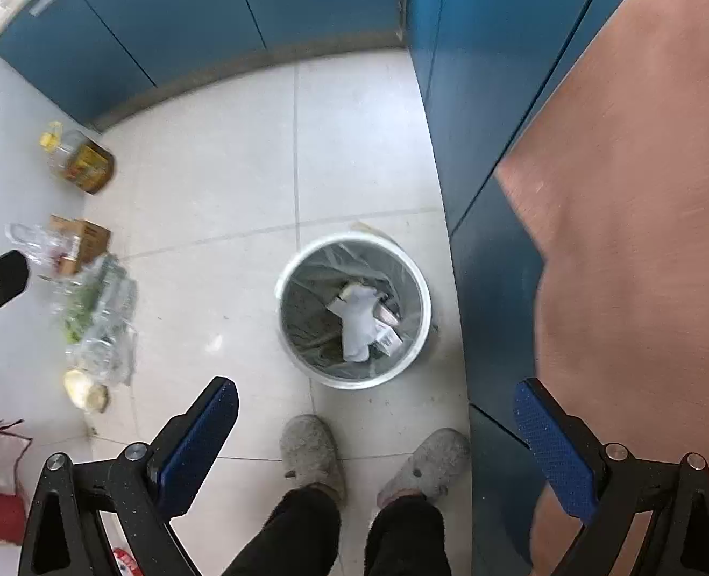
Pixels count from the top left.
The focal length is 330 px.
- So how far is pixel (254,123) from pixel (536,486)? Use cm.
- ~105.8 centimetres
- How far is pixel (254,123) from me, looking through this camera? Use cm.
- It's about 87.9 centimetres away.
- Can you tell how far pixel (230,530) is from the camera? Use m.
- Roughly 0.728 metres from the viewpoint.
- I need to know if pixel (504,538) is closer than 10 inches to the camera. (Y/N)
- N.
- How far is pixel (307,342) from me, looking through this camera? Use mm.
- Approximately 576 millimetres.
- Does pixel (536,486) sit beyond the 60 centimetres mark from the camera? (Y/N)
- N.
